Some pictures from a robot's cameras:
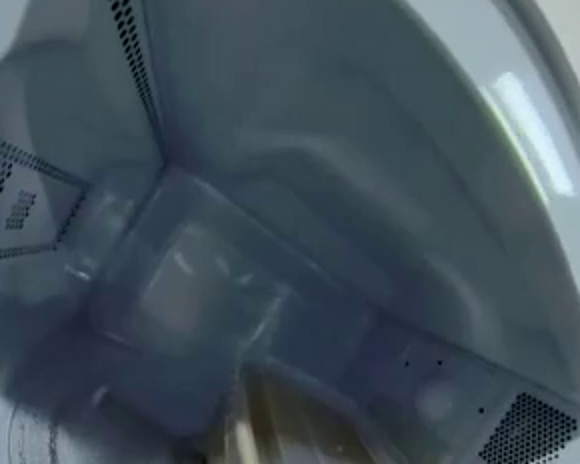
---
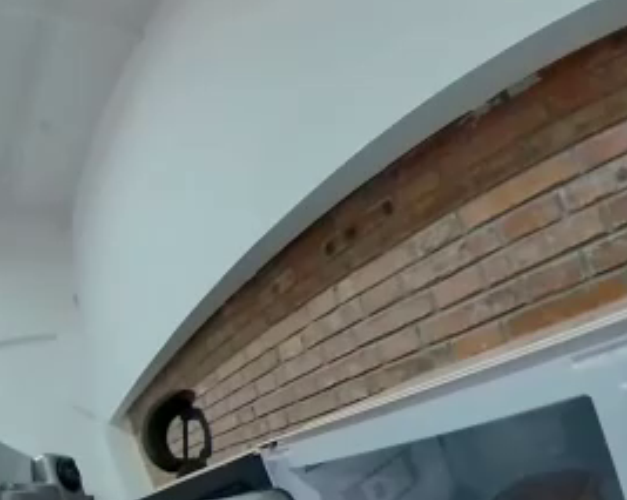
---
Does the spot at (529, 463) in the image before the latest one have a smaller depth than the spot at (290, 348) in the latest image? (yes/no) yes
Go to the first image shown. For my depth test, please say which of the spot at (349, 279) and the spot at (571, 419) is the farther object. spot at (349, 279)
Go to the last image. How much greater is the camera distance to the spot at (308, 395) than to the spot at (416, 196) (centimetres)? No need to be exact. 23
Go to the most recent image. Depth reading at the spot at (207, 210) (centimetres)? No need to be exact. 110
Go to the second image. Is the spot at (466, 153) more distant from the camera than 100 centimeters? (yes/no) no
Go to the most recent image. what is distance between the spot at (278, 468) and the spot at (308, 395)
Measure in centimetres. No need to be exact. 70
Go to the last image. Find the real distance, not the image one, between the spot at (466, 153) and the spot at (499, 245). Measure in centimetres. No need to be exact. 20
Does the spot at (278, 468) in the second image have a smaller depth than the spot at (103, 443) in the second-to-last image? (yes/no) no
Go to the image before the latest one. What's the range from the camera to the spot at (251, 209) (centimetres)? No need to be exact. 30
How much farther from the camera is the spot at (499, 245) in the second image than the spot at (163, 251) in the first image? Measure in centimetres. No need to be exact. 30
